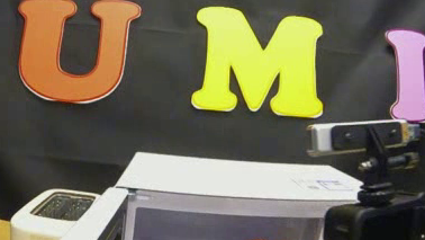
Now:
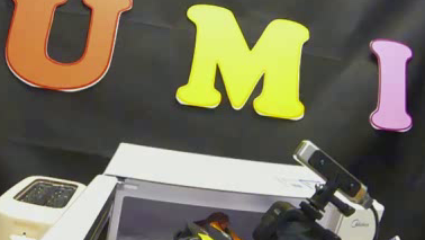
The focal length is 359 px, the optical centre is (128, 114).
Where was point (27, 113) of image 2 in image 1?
[44, 127]
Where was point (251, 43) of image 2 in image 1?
[263, 42]
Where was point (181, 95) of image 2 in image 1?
[196, 100]
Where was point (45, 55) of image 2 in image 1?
[58, 68]
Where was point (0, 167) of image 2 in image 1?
[22, 182]
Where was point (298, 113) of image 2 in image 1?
[317, 110]
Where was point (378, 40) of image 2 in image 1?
[393, 30]
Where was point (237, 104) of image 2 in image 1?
[254, 105]
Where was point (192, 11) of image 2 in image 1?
[202, 14]
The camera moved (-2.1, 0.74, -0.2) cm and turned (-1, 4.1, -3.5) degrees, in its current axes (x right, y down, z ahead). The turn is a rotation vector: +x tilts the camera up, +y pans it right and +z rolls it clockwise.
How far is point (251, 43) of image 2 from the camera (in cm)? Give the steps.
Same point in image 1: (263, 42)
Lens distortion: too large to triangulate
Depth: about 83.9 cm
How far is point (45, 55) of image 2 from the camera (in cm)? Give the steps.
Same point in image 1: (58, 68)
Lens distortion: too large to triangulate
Depth: about 83.1 cm
